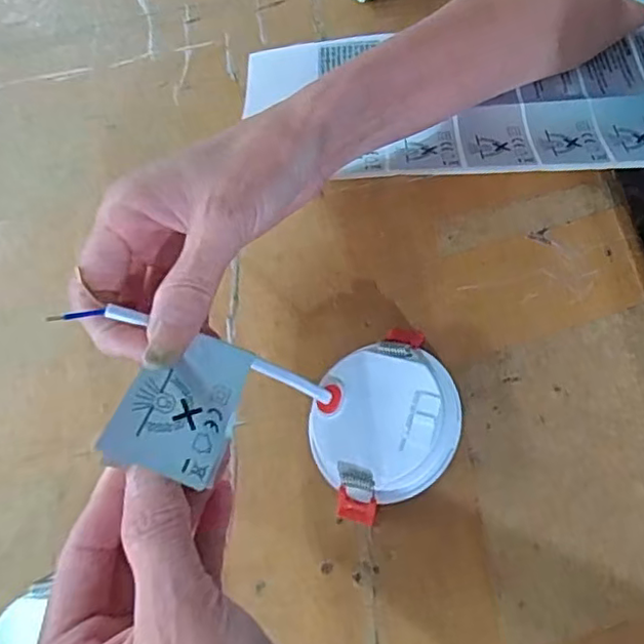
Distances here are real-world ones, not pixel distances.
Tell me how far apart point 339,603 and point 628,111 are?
0.995 ft

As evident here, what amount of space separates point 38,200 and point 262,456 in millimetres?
214

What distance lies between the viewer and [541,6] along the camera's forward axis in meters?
0.291

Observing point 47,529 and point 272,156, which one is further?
point 47,529

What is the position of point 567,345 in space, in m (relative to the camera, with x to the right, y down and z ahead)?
(0.128, 0.012, 0.292)

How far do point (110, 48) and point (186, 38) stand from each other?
5.3 centimetres

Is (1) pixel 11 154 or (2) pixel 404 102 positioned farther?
(1) pixel 11 154

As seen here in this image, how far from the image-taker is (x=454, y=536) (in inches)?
11.33

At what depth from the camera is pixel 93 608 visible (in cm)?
22.9

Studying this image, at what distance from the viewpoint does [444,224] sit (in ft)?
1.081

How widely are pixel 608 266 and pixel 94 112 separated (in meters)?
0.339

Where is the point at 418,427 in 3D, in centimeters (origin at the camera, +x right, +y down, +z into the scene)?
(4.6, 4.5, 27.3)

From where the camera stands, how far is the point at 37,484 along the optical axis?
34.9 centimetres

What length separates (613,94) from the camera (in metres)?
0.325

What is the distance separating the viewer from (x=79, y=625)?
0.736 ft

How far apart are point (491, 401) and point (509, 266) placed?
73 millimetres

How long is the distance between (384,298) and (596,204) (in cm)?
13.2

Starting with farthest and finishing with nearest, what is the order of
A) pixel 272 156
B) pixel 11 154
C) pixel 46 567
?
pixel 11 154
pixel 46 567
pixel 272 156

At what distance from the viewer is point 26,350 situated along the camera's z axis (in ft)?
1.223

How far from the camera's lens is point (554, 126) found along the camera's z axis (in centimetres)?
32.3

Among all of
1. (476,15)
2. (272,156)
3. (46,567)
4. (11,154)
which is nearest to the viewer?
(272,156)

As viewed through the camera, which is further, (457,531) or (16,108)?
(16,108)

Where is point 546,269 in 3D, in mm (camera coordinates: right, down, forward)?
(123, -28, 305)
